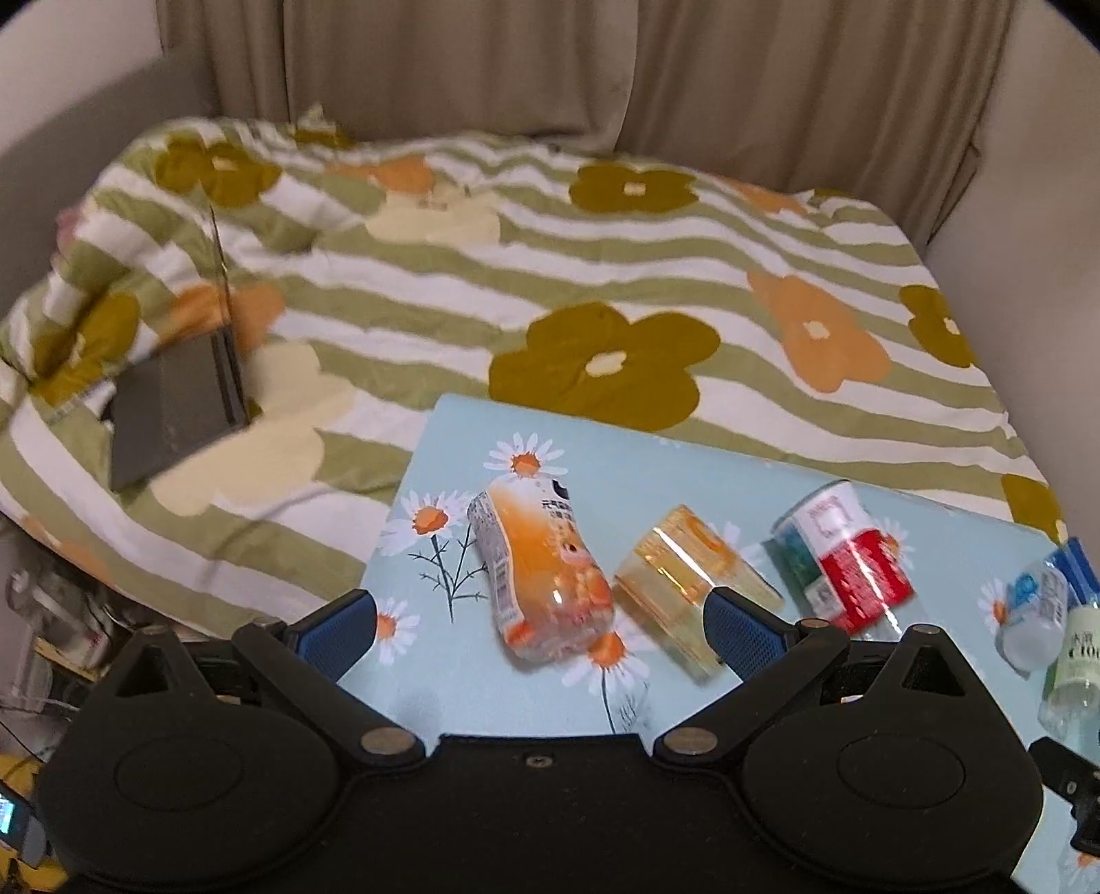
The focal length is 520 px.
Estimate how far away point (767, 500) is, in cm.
33.6
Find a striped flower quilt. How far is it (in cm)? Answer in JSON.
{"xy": [619, 289], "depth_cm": 73.1}
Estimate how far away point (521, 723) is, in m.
0.247
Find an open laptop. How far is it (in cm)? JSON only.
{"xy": [179, 406], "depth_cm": 55.3}
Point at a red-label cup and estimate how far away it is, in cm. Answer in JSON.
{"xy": [845, 557], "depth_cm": 25.5}
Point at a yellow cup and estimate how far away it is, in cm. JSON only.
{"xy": [687, 591], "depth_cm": 24.0}
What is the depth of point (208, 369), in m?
0.598
